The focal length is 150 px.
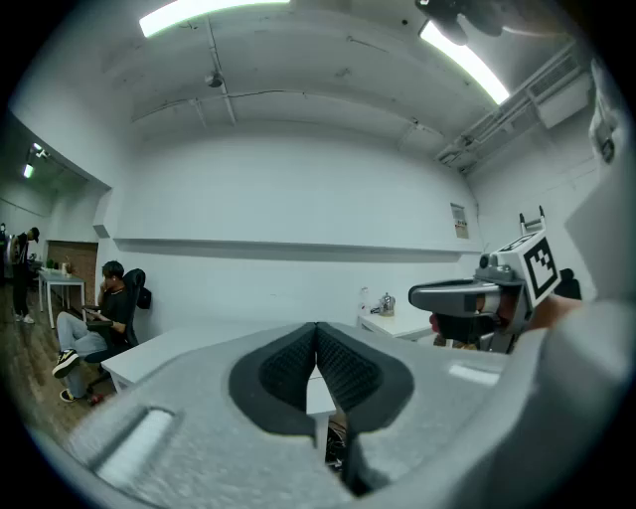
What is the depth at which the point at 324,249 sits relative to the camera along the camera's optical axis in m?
1.58

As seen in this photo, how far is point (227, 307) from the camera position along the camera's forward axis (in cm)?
135.3

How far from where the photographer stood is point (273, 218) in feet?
4.58

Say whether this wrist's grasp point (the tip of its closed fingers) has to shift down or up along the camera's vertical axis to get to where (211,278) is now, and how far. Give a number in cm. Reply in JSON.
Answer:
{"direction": "down", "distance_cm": 24.0}

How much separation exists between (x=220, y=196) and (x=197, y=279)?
925mm

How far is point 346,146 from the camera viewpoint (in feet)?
5.42

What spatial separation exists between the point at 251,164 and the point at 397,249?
190.0 cm

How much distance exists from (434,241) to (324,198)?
150.7 centimetres

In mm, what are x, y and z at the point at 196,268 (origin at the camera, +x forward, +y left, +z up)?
(1366, 1311, -195)

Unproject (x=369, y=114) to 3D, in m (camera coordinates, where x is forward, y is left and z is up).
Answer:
(1.443, -0.655, 1.717)

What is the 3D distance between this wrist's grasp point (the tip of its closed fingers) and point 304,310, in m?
1.46

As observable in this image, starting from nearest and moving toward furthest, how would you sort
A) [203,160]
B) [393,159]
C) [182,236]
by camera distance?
[182,236]
[203,160]
[393,159]

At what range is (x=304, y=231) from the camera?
141.8 centimetres

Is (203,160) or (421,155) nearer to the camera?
(203,160)

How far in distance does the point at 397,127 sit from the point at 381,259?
183.3 centimetres

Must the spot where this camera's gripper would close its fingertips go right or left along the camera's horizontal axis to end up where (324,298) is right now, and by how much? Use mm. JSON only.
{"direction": "right", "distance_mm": 68}

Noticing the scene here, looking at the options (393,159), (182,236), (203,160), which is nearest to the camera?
(182,236)

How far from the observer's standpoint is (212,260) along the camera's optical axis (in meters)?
1.41

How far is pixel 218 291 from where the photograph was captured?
4.485 feet

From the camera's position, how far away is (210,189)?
1347 mm

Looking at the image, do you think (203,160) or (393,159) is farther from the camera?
(393,159)

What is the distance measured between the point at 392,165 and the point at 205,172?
231.0 cm

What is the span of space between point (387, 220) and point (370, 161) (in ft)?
2.62

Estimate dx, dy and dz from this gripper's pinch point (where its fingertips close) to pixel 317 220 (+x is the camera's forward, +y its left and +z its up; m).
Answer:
(1.343, 0.004, 0.357)

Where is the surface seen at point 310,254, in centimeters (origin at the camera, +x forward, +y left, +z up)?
(155.4, 6.8, -3.1)

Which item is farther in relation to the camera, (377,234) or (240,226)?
(377,234)

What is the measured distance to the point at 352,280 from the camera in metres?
1.57
